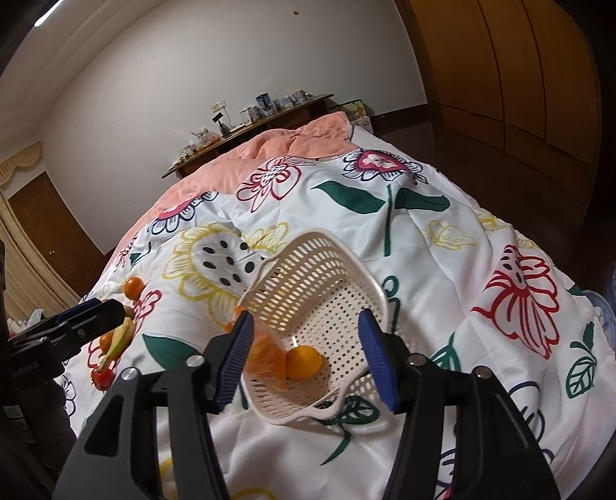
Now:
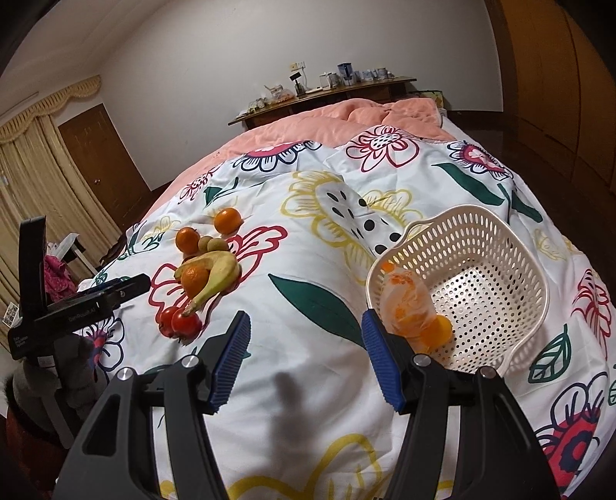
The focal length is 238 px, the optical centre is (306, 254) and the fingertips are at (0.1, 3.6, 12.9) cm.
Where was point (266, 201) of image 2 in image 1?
[159, 266]
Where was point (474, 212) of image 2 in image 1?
[317, 236]
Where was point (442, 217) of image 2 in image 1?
[287, 250]
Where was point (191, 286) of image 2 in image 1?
[104, 349]
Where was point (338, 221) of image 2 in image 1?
[207, 274]
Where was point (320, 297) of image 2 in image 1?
[173, 348]
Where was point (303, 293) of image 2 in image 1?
[161, 346]
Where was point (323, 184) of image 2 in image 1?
[202, 239]
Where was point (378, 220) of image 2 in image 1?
[258, 259]
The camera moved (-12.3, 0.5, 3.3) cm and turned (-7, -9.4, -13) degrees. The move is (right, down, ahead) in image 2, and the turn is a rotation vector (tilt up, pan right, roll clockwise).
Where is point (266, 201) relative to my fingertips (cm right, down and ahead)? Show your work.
Match in image 1: (159, 266)
Lens distortion: too large to triangulate
Estimated depth ≈ 33.7 cm
Right of the camera = (x − centre x) × depth / focal length = (266 − 306) × 33.7 / 238 = -5.7 cm
Down from the camera = (y − centre y) × depth / focal length = (201 − 254) × 33.7 / 238 = -7.5 cm
From the fingertips = (right, down, depth) − fingertips = (-5.7, -7.5, 33.7) − (0.1, 3.6, 12.9) = (-5.8, -11.1, 20.8) cm
Is that point where the fingertips would close? no
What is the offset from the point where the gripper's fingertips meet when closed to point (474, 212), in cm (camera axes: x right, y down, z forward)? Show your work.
Match in image 1: (317, 236)
Lens distortion: too large to triangulate
Estimated depth ≈ 20.9 cm
Right of the camera ≈ 18.3 cm
Down from the camera ≈ -4.6 cm
From the fingertips = (right, down, depth) − fingertips = (18.3, -4.6, 20.9) − (0.1, 3.6, 12.9) = (18.2, -8.2, 8.0) cm
Is that point where the fingertips would close? no
